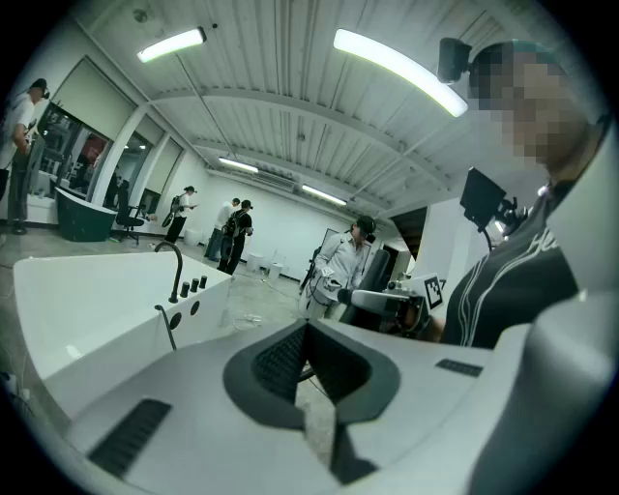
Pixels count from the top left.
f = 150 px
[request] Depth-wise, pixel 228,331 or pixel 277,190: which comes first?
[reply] Looking at pixel 228,331 and pixel 277,190, what sits nearer the lens is pixel 228,331.
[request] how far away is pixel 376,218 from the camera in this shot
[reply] Looking through the camera, pixel 376,218 is about 3.89 m away.
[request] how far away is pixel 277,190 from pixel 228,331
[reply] Taking depth into account, pixel 228,331 and pixel 277,190 are 3.65 m apart.
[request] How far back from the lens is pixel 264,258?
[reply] The estimated depth of pixel 264,258 from the camera is 4.15 m.
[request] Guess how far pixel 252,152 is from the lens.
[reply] The z-distance from the camera to pixel 252,152 is 2.79 m.
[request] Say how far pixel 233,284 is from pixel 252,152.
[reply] Measured point to point, pixel 233,284 and pixel 252,152 are 2.81 m apart.
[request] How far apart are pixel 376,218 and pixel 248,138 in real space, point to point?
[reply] The direct distance between pixel 376,218 and pixel 248,138 works out to 3.75 m.
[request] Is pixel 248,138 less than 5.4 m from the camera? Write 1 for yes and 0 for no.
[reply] 1
